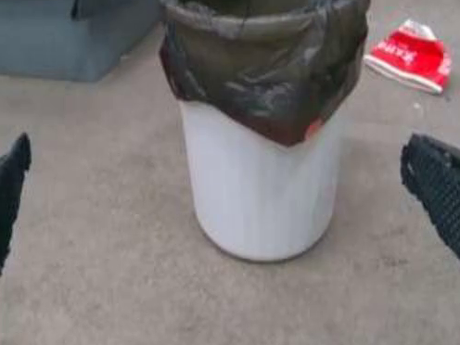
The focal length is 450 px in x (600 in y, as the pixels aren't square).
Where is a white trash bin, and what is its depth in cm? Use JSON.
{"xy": [264, 194], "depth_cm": 54.6}
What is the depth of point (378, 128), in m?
0.826
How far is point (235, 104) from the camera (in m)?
0.473
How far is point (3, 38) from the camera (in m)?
1.203
